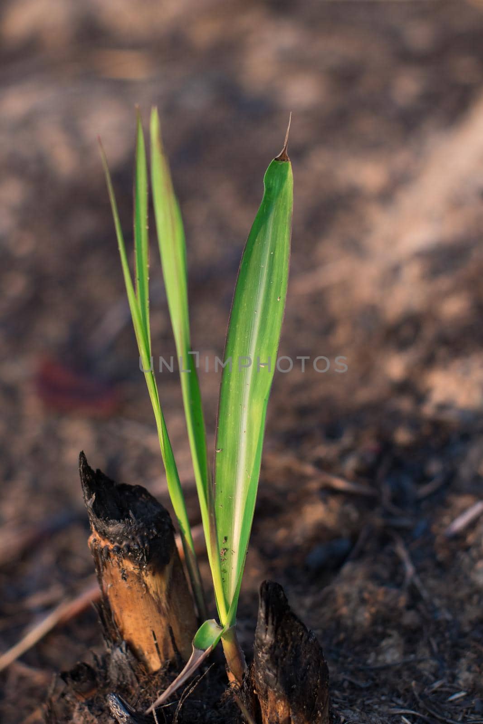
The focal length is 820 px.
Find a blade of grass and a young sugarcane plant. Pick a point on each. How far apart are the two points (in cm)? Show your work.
Blade of grass: pixel (182, 343), depth: about 34.3 cm
Young sugarcane plant: pixel (236, 378), depth: about 36.0 cm
Offset in the image plane: about 2.7 cm
Depth offset = 36.0 - 34.3 = 1.7 cm
Total distance = sqrt(offset in the image plane^2 + depth offset^2) = sqrt(2.7^2 + 1.7^2) = 3.2 cm
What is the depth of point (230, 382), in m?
0.360
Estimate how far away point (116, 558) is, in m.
0.382
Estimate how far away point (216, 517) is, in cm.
36.5
